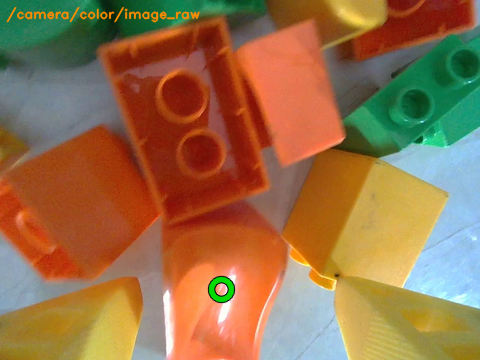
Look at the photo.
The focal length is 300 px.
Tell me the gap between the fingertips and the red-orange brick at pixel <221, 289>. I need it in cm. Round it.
around 2 cm

